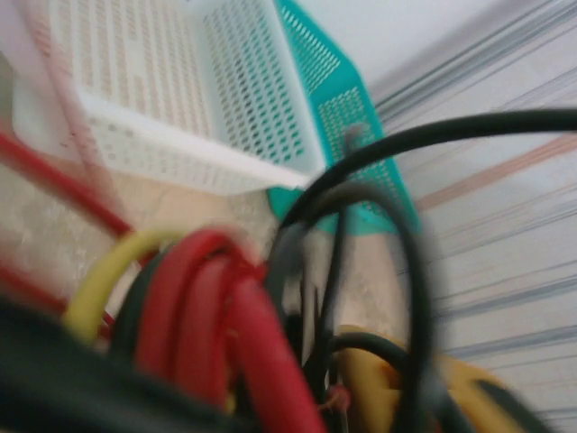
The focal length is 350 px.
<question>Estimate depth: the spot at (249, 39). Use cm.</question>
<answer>Looks like 41.9cm.</answer>
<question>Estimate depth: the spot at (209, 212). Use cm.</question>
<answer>Looks like 34.9cm.</answer>
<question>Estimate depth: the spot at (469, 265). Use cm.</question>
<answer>Looks like 67.4cm.</answer>
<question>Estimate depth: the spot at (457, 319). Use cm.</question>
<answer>Looks like 67.0cm.</answer>
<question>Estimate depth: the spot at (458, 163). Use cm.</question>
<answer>Looks like 71.6cm.</answer>
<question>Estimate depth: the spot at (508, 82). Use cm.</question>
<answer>Looks like 68.1cm.</answer>
